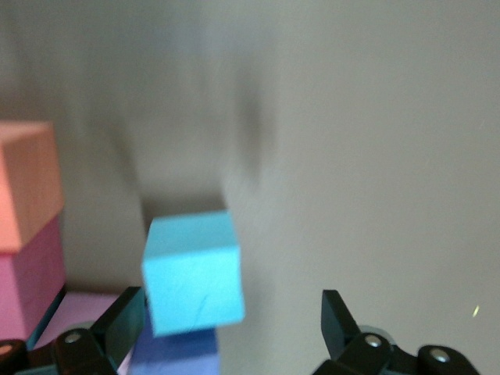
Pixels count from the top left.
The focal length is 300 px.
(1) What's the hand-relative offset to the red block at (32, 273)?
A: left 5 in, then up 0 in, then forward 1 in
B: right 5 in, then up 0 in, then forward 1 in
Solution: A
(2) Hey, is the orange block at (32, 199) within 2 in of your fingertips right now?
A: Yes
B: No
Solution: B
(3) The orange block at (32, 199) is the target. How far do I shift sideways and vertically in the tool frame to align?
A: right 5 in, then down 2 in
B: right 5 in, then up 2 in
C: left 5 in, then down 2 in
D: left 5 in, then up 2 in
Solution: D
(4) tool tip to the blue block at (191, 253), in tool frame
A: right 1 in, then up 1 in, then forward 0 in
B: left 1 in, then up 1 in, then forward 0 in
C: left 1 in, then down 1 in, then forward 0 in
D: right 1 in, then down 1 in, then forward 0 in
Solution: B
